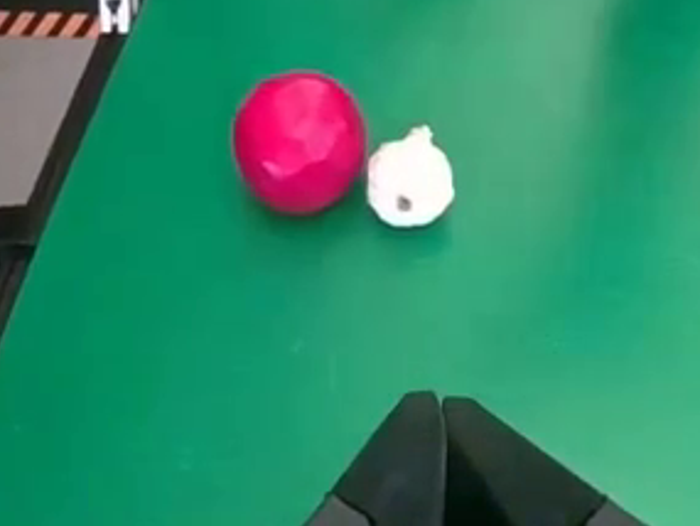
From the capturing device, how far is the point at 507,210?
16.21 inches

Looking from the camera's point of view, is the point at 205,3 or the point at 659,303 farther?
the point at 205,3

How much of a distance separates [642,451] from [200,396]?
20.1cm

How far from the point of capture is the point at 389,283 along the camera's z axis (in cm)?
39.6

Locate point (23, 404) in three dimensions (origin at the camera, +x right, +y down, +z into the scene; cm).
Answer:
(-15.5, 6.8, 38.0)

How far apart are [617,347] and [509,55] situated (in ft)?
0.64

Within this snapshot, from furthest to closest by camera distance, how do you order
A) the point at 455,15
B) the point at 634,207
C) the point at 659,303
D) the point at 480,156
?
the point at 455,15
the point at 480,156
the point at 634,207
the point at 659,303

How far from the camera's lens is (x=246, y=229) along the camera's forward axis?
0.42 meters

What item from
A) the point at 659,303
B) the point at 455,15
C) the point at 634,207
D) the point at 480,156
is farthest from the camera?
the point at 455,15

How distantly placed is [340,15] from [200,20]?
90 millimetres

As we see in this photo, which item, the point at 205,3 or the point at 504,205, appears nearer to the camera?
the point at 504,205

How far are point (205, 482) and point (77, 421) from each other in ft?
0.23

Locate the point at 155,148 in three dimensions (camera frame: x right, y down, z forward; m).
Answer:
(-0.110, -0.065, 0.458)

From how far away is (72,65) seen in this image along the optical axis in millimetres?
1746

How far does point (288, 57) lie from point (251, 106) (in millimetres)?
109

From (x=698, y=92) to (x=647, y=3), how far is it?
0.246 feet

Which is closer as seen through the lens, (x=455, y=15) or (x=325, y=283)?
(x=325, y=283)

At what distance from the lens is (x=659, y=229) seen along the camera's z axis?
39.6 centimetres

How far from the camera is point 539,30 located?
0.48 metres

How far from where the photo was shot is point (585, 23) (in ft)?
1.57

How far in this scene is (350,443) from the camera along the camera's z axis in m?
0.35

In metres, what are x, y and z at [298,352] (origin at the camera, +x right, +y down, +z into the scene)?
(-0.024, 0.043, 0.381)

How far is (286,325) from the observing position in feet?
1.27
